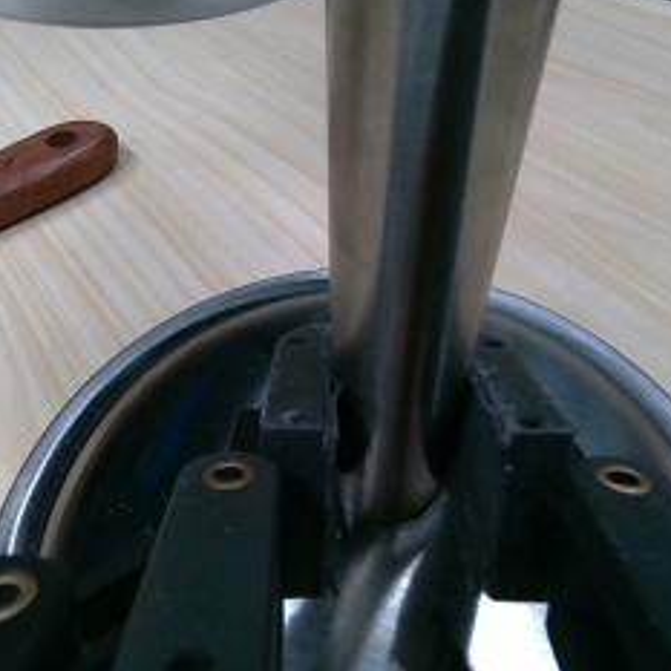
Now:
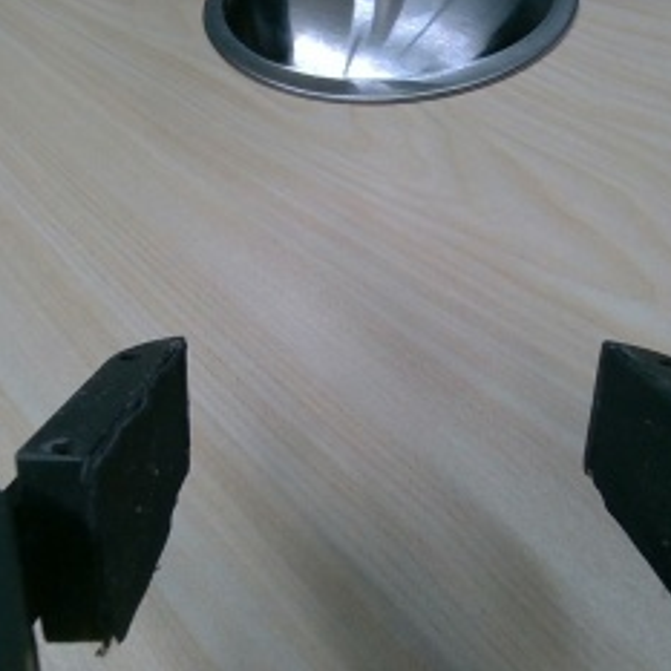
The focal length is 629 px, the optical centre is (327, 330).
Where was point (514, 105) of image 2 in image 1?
out of view
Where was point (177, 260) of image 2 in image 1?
out of view
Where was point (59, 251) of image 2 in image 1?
out of view
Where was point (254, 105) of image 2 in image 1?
out of view
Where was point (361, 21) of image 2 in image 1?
out of view
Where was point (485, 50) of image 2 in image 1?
out of view
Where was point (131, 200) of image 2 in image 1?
out of view
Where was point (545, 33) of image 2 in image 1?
out of view
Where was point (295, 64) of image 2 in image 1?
out of view
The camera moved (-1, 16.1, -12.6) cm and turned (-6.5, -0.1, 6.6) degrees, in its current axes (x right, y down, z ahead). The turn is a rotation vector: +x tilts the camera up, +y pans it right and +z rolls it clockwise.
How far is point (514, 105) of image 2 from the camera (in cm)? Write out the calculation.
Same point in image 1: out of view, so can't triangulate
Depth by eye ≈ 20.6 cm
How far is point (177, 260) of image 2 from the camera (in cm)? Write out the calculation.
Same point in image 1: out of view, so can't triangulate
Depth by eye ≈ 17.7 cm
